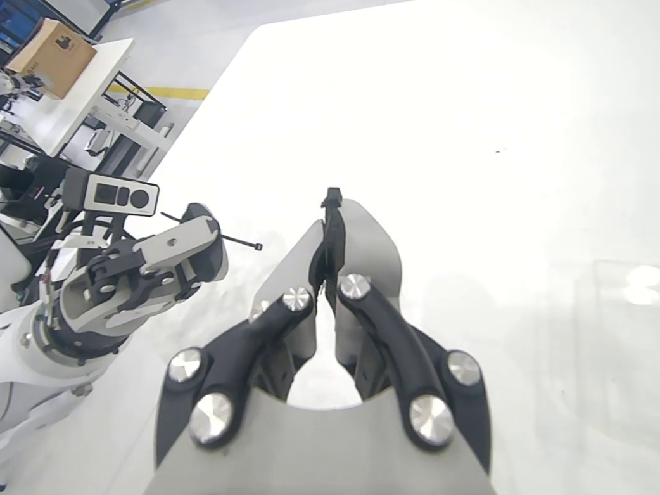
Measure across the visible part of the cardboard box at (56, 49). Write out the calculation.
Actual span ≈ 27.0 cm
Endpoints: (38, 76), (71, 30)
Span in the image = √((71 − 38)² + (76 − 30)²) = 57 px
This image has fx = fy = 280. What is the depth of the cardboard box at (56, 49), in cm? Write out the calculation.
Depth = focal length × actual span / span in the image = 280 × 27.0 / 57 = 132.6 cm
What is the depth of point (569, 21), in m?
0.288
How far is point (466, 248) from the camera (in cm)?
25.1
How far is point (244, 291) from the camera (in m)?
0.344
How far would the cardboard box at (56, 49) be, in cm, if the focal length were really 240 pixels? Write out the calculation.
Depth = focal length × actual span / span in the image = 240 × 27.0 / 57 = 113.7 cm
